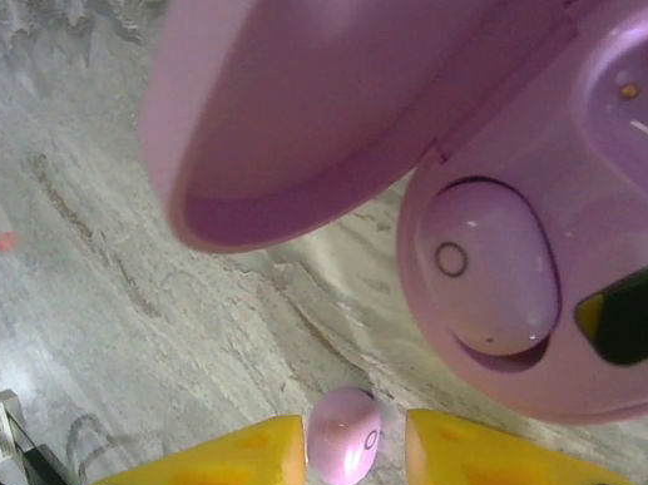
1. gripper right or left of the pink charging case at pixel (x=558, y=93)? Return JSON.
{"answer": "left"}
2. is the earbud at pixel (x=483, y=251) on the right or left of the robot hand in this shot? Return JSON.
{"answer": "right"}
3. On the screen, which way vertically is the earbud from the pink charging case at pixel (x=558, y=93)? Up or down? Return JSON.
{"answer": "down"}
